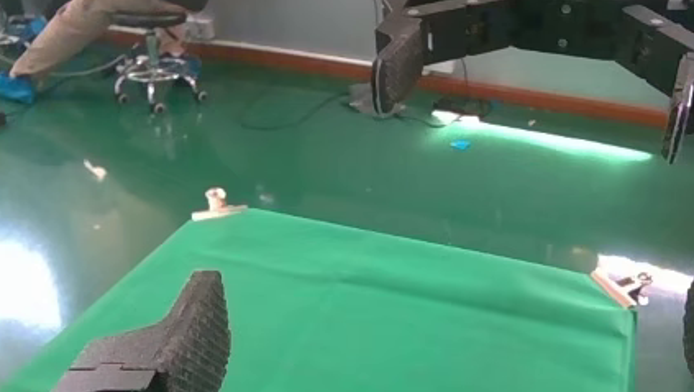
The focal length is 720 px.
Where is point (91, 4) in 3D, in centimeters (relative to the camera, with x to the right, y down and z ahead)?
(-112.2, -84.4, 334.8)

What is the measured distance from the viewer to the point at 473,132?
2.990m

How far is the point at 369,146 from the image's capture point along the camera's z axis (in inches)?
114.37

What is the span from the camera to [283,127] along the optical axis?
3.098 m

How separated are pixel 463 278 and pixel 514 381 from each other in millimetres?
173

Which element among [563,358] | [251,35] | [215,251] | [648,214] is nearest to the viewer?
[563,358]

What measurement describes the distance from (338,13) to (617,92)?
1.332 metres

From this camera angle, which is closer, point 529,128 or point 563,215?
point 563,215

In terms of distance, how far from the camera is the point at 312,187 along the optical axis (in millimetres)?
2640

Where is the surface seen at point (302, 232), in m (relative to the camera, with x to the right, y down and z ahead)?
(-0.054, 0.047, 0.910)

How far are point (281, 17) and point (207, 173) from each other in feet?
3.827

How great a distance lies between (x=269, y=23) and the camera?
3.647 m

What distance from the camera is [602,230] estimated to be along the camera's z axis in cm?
230.8

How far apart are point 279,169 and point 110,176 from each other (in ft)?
2.041

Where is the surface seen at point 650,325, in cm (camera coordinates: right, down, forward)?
(81.8, 34.7, 183.4)

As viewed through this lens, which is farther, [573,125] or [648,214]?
[573,125]

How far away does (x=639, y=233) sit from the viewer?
2272 millimetres

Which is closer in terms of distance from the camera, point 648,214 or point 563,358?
point 563,358

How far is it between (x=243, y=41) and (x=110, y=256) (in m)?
1.772

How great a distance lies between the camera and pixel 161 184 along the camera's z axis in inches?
106.18

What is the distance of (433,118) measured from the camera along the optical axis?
122.45 inches

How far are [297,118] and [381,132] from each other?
1.268 feet

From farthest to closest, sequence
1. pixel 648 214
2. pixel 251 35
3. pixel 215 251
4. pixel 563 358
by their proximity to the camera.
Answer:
pixel 251 35
pixel 648 214
pixel 215 251
pixel 563 358
